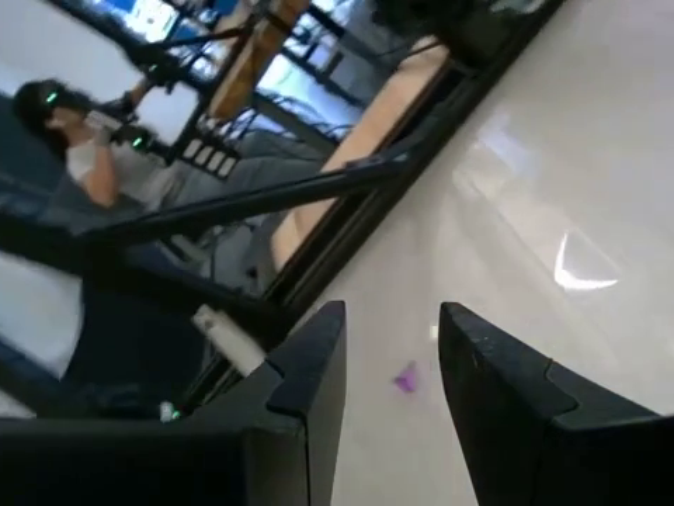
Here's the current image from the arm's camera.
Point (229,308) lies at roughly 48 cm from the camera.
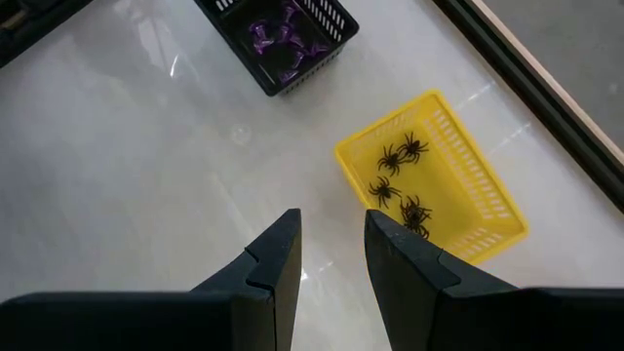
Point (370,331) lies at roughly 32 cm from the camera.
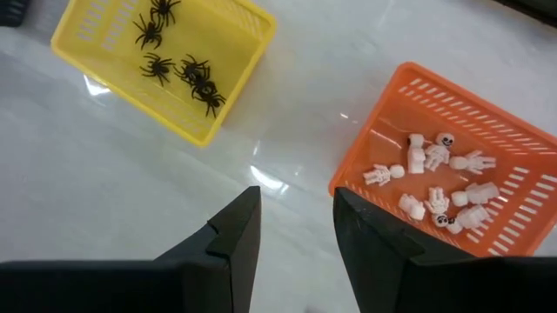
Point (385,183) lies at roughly 26 cm from the camera.
